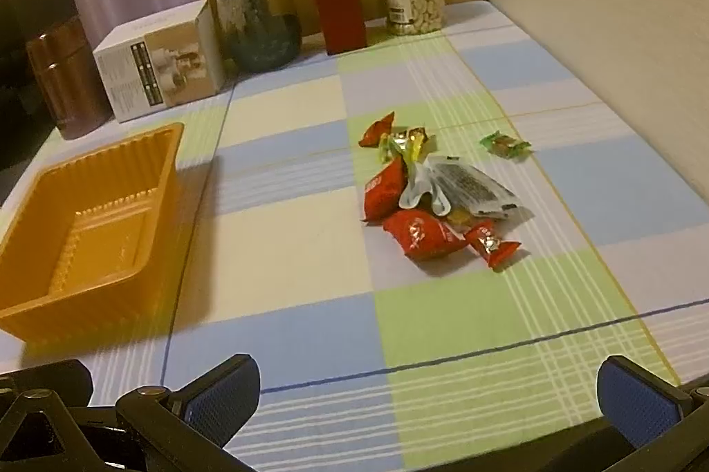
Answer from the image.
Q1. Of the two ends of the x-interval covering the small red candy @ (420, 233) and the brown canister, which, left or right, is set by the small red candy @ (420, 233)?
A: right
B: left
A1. A

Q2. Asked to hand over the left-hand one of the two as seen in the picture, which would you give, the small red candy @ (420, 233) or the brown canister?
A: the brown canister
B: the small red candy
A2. A

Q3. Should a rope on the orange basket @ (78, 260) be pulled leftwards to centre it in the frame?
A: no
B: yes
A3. A

